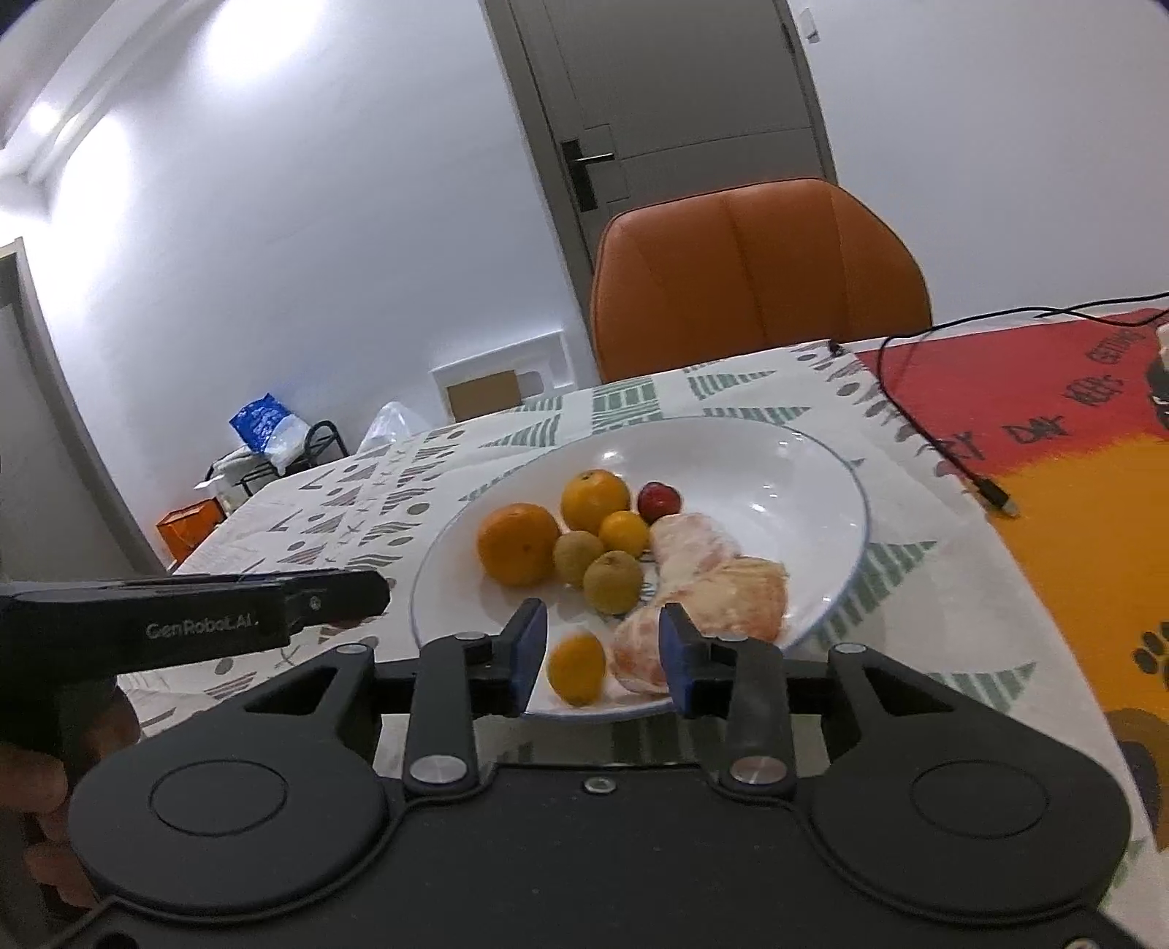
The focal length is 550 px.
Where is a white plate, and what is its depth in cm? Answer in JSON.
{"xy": [773, 485], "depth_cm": 25.8}
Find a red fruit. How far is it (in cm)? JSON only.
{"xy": [659, 498], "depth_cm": 27.6}
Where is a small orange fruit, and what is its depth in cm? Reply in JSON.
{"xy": [517, 535], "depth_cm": 26.0}
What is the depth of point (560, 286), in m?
1.604
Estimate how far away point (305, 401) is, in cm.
181.8
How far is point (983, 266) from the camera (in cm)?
81.9
